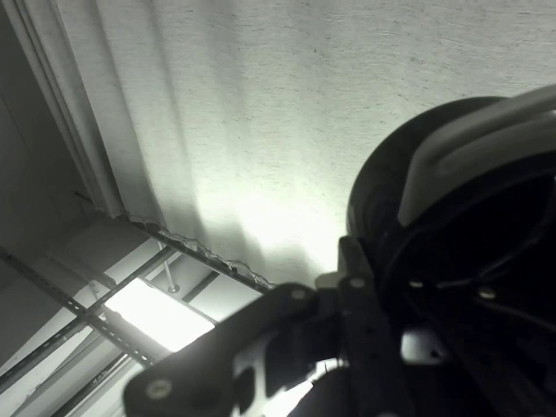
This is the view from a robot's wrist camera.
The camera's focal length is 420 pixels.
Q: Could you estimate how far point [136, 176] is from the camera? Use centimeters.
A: Approx. 214.8 centimeters.
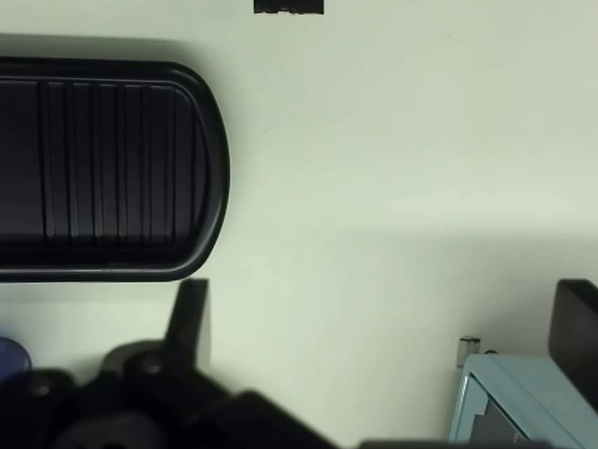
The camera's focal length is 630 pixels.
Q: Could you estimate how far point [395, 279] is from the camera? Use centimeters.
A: Approx. 52.0 centimeters.
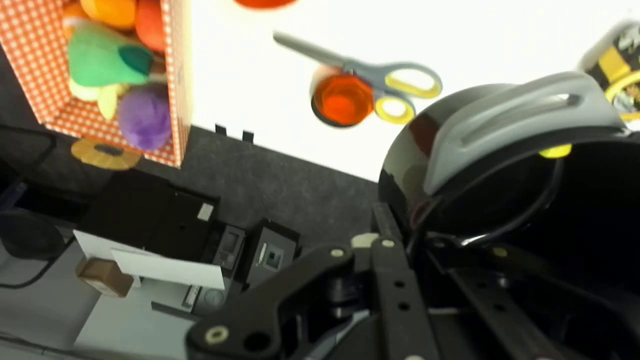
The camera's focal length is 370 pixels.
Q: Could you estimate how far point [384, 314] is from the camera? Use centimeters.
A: Approx. 8.6 centimeters.
